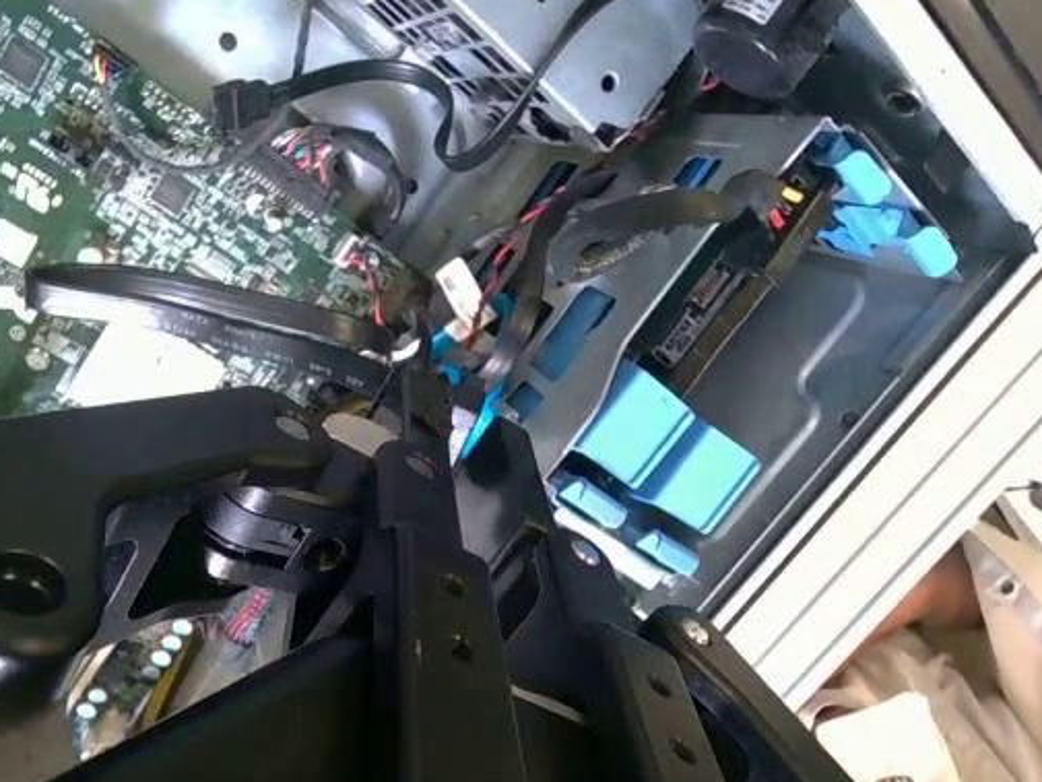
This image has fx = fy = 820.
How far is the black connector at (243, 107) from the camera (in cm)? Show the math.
Real span: about 1.9 cm
Edge pixels: (213, 107), (273, 107)
Span in the image = 273 - 213 = 60 px
Depth = focal length * real span / span in the image = 820 * 1.9 / 60 = 26.0 cm
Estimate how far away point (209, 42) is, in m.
0.281
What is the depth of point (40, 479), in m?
0.079
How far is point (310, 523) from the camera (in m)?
0.106
